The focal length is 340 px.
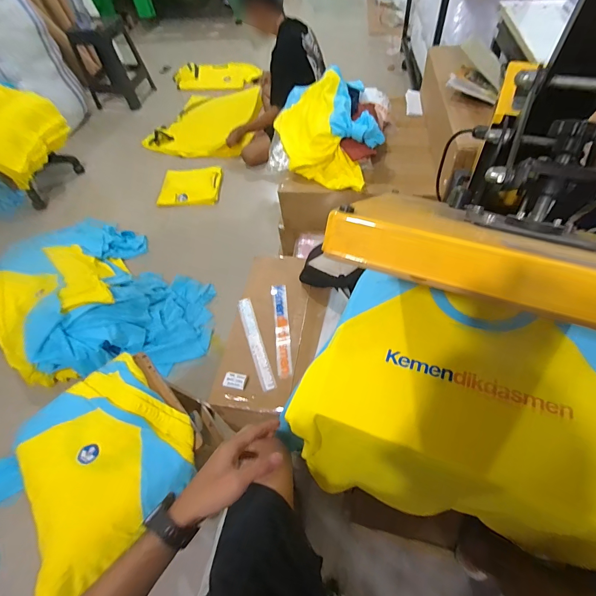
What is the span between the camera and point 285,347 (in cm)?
79.9

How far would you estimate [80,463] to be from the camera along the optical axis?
2.156 ft

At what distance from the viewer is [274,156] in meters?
1.093

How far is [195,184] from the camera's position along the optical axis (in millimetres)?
2113

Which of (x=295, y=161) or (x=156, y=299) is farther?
(x=156, y=299)

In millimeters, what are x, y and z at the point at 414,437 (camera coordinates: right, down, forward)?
(151, 180, 425)

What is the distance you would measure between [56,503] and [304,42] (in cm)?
224.6

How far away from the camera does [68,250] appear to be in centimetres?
163.6

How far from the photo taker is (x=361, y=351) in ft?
1.639

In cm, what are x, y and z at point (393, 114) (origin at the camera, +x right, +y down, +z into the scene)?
(34.7, -66.1, 126.1)

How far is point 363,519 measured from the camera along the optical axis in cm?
86.5

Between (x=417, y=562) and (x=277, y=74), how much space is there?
7.386 ft

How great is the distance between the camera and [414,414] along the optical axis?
43.9cm

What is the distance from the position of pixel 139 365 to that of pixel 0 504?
36.19 inches

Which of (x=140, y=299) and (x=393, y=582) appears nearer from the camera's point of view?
(x=393, y=582)

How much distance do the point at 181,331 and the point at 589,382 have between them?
1371 millimetres

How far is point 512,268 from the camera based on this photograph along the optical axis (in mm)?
235

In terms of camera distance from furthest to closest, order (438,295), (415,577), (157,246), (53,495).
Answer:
(157,246)
(415,577)
(53,495)
(438,295)

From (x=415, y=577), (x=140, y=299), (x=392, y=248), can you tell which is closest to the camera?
(x=392, y=248)

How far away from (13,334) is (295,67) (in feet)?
6.079

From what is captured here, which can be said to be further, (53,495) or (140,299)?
(140,299)

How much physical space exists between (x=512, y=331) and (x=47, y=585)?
89.8 cm

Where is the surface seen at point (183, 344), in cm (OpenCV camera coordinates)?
(-48.1, 20.0, 145.3)
